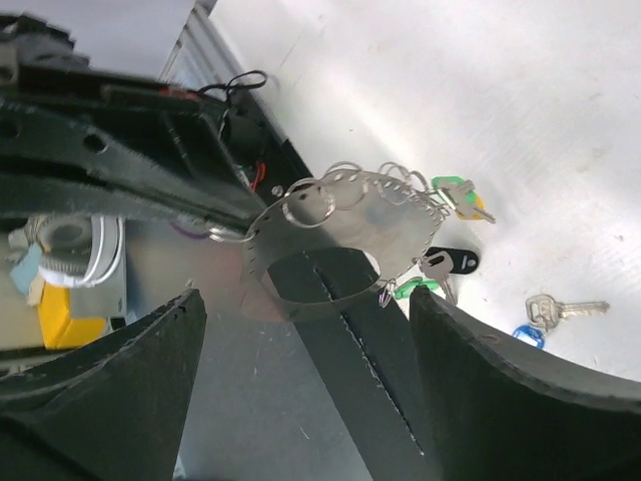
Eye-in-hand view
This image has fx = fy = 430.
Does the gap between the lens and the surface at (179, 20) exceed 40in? No
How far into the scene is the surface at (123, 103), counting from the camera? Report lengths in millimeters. 212mm
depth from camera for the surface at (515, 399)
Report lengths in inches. 2.9in
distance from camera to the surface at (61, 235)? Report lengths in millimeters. 830mm
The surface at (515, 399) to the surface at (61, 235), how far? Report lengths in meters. 0.931m
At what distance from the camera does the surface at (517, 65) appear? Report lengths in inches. 13.8in
